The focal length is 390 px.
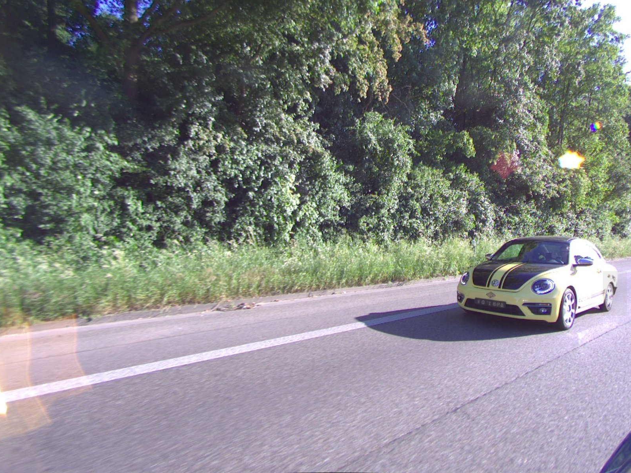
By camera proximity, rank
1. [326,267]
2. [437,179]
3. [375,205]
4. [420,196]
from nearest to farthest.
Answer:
[326,267], [375,205], [420,196], [437,179]

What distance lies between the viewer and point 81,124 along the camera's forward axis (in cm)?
973

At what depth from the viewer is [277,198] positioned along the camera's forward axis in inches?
494

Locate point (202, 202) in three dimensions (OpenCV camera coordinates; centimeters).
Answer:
(-340, -99, 1206)

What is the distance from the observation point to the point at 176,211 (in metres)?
11.3

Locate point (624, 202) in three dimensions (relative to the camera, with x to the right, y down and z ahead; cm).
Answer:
(3247, -341, 3950)

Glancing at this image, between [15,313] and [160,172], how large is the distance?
5.66 meters

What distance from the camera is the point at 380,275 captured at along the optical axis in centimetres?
1116

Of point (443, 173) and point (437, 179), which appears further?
point (443, 173)

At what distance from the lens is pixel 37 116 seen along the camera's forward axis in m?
8.65

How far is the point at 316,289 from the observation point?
9802mm

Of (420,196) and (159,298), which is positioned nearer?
(159,298)

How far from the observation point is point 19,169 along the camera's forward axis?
8680 mm

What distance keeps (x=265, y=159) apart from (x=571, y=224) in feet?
80.6

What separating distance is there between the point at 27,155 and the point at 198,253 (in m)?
4.33

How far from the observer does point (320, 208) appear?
13.9 m

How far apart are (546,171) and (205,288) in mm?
20839

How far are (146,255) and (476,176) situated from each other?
63.8 feet

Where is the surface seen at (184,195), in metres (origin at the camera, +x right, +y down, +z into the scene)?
(-3.73, -1.14, 11.38)

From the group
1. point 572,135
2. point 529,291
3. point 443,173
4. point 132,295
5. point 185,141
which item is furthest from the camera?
point 572,135

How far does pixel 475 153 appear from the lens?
2307cm

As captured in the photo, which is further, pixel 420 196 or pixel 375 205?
pixel 420 196

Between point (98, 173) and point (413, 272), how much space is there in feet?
30.9
